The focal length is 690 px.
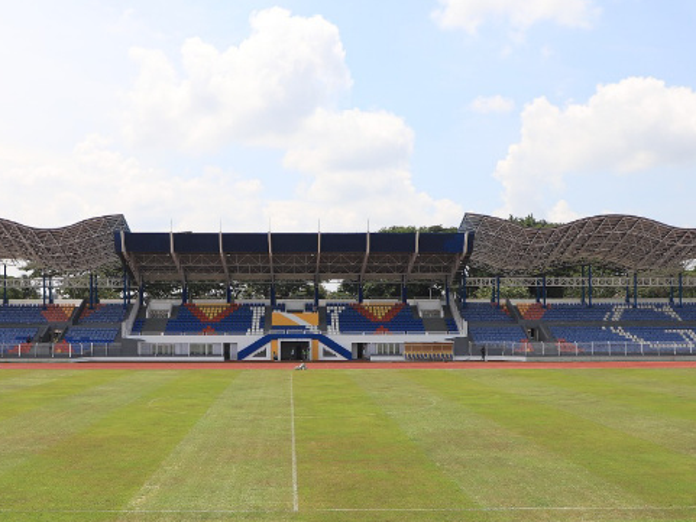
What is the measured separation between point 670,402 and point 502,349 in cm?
3071

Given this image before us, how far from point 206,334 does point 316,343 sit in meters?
10.5

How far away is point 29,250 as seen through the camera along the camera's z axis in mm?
60294

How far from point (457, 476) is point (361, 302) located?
5382 cm

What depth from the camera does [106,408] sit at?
2814 cm

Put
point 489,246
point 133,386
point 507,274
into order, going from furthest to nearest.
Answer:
1. point 507,274
2. point 489,246
3. point 133,386

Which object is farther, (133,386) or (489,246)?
(489,246)

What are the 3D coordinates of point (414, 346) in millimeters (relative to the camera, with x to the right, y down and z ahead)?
(5871, 7770, 63023)

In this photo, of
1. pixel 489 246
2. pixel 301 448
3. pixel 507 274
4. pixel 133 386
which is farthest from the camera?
pixel 507 274

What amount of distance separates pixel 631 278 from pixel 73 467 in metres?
67.6

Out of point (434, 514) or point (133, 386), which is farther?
point (133, 386)

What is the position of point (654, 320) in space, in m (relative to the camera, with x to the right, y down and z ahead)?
(30.22, 5.97, 71.60)

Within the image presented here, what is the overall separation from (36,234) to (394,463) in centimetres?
4915

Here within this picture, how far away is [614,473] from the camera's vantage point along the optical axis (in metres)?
17.5

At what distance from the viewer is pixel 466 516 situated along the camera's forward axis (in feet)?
45.5

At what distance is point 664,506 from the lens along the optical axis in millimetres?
14746

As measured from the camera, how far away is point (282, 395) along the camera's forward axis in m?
34.3

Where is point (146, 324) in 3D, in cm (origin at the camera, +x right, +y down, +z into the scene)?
(-1995, 633, 6649)

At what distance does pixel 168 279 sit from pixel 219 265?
645 centimetres

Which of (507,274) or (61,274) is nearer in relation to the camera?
(61,274)

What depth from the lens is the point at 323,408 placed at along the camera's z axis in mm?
29323

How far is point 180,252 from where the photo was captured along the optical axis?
63.0 meters

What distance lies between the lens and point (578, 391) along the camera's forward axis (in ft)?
116
